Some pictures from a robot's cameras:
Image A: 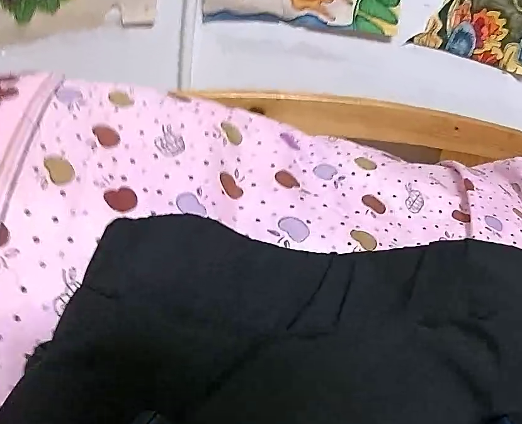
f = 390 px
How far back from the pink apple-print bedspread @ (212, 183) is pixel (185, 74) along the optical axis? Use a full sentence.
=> The extra depth of pixel (185, 74) over the pink apple-print bedspread @ (212, 183) is 25.8 centimetres.
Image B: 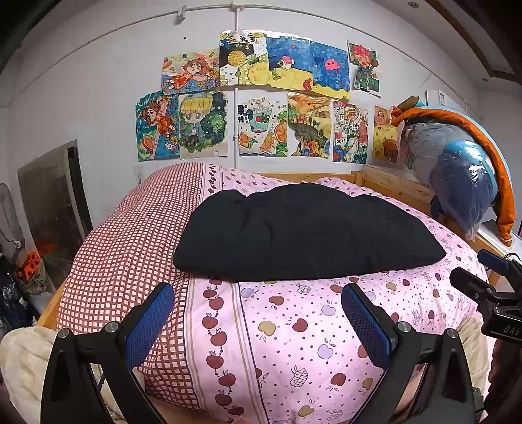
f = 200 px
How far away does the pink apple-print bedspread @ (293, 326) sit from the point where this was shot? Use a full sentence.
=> Relative to the camera, the pink apple-print bedspread @ (293, 326) sits at a depth of 21.1 centimetres.
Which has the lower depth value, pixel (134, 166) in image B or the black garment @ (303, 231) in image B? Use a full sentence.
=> Weighing pixel (134, 166) in image B against the black garment @ (303, 231) in image B for camera distance, the nearer is the black garment @ (303, 231) in image B.
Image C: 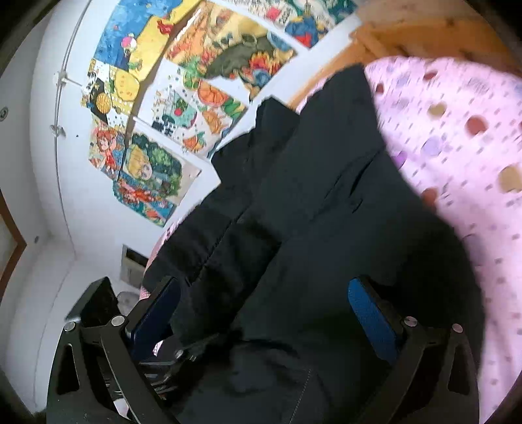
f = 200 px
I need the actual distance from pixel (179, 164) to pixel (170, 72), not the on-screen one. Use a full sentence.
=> A straight line from pixel (179, 164) to pixel (170, 72) would be 37.3 centimetres long.
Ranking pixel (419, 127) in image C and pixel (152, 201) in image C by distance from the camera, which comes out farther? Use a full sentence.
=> Measured from the camera, the farther of pixel (419, 127) in image C and pixel (152, 201) in image C is pixel (152, 201) in image C.
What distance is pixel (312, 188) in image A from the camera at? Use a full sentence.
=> The range from the camera to pixel (312, 188) in image A is 26.8 centimetres.
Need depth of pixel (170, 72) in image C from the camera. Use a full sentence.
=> The camera depth at pixel (170, 72) in image C is 48.6 centimetres.
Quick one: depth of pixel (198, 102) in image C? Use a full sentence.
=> The picture puts pixel (198, 102) in image C at a depth of 56.8 centimetres.
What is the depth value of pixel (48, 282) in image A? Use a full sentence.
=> The distance from the camera to pixel (48, 282) in image A is 15.2 centimetres.
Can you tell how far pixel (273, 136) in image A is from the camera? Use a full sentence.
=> Seen from the camera, pixel (273, 136) in image A lies at a depth of 29.8 centimetres.
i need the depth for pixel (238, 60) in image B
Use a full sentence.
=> The distance between the lens and pixel (238, 60) in image B is 75.6 centimetres.
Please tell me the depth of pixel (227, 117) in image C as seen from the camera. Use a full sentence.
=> Relative to the camera, pixel (227, 117) in image C sits at a depth of 60.0 centimetres.
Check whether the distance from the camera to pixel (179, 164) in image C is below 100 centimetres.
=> yes
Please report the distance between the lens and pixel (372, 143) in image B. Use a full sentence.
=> Judging by eye, pixel (372, 143) in image B is 104.2 centimetres from the camera.
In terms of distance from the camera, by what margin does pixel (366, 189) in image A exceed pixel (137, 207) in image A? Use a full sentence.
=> Subtracting the depth of pixel (137, 207) in image A from that of pixel (366, 189) in image A gives 8.6 centimetres.
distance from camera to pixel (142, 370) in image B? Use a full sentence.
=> In camera coordinates, pixel (142, 370) in image B has a depth of 16.2 centimetres.
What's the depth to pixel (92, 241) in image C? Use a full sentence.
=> Pixel (92, 241) in image C lies at roughly 131.9 centimetres from the camera.
